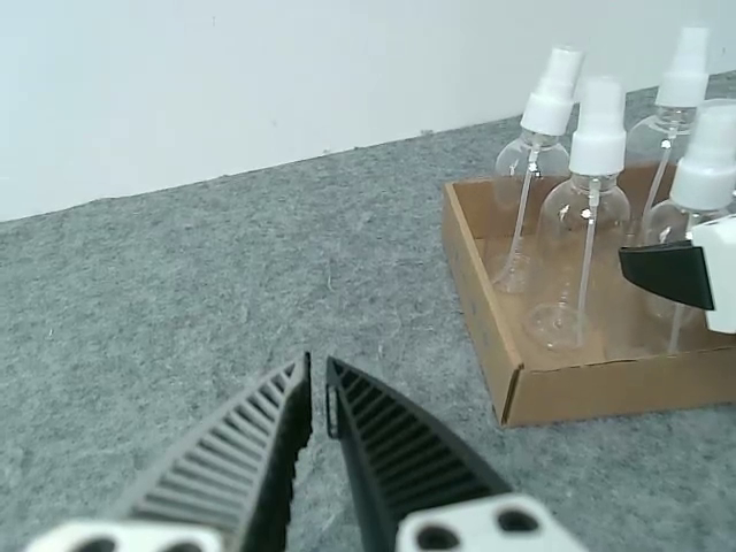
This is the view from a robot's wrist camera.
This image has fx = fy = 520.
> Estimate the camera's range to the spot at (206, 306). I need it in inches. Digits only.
12.3
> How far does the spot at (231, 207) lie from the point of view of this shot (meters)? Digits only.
0.381
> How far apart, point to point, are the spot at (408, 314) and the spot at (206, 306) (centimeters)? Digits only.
12.1
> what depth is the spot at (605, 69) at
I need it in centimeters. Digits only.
47.3
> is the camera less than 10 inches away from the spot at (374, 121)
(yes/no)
No.
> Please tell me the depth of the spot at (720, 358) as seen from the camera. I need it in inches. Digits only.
9.2
